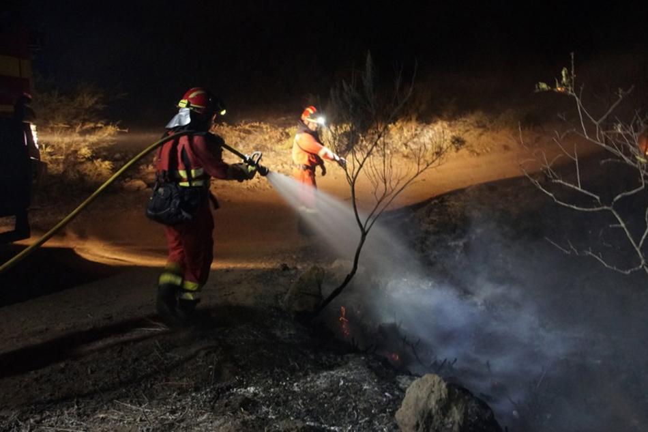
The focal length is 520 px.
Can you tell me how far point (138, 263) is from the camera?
642cm

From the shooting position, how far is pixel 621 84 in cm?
1396

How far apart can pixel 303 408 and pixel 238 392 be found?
44cm

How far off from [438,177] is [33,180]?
26.6ft

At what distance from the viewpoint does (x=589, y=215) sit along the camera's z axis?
7562 millimetres

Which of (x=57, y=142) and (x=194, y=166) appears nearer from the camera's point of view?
(x=194, y=166)

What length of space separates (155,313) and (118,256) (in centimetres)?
272

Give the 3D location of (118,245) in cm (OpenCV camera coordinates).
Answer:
(-298, 43, 759)

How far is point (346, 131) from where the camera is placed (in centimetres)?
952

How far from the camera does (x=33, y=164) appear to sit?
211 inches

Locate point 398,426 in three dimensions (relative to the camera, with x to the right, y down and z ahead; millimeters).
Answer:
(426, 1208, 3014)

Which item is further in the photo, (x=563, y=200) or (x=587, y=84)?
(x=587, y=84)

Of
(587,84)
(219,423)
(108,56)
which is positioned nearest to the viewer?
(219,423)

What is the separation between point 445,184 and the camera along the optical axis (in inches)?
426

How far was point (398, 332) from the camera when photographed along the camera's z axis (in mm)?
5352

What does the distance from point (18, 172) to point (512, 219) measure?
6.32 metres

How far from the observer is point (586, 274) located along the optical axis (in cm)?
671

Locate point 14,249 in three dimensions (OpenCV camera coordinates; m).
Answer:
(-3.73, 0.40, 6.32)

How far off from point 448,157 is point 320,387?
9.98 meters

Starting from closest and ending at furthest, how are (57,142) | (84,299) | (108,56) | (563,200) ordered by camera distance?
(84,299) → (563,200) → (57,142) → (108,56)

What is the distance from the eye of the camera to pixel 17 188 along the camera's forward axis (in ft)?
17.2

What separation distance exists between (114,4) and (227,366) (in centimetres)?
2158

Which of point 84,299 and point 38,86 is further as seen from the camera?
point 38,86
